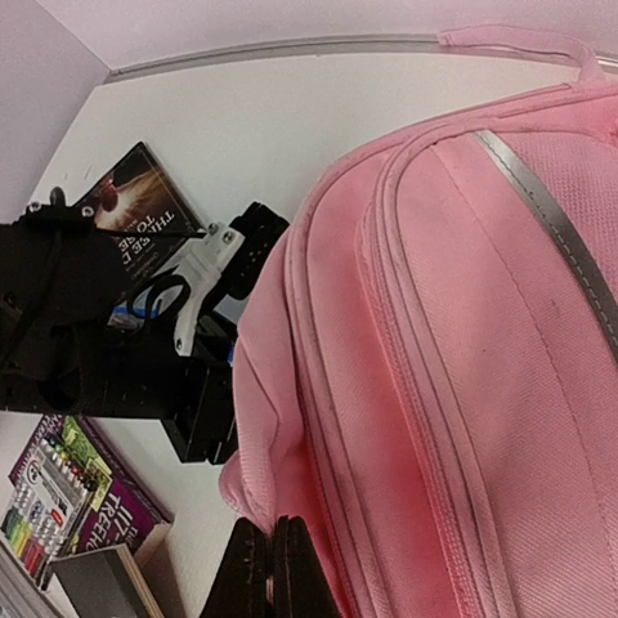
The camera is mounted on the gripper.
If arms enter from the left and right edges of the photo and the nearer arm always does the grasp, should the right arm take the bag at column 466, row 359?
yes
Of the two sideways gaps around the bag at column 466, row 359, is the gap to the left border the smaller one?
no
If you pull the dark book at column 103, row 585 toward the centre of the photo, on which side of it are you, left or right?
right
